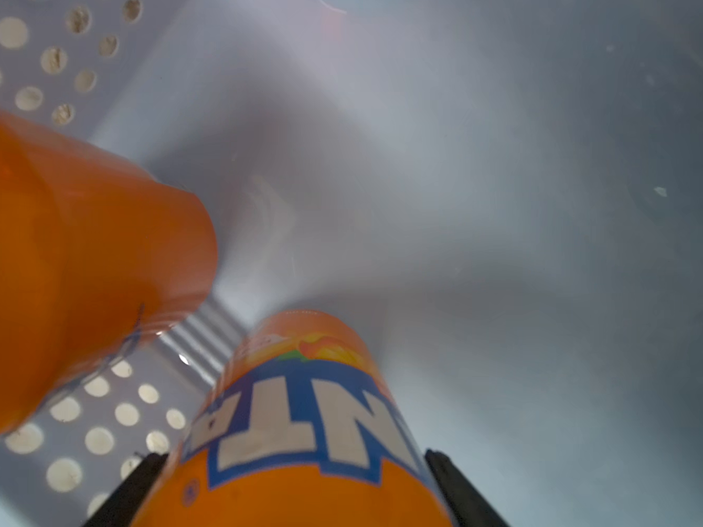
1. Give me the range from the camera to the surface at (467,44). Report lengths in mm.
152
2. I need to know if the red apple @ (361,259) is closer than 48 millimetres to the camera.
not visible
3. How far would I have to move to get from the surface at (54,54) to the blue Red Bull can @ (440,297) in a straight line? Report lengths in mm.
can't see any blue Red Bull can
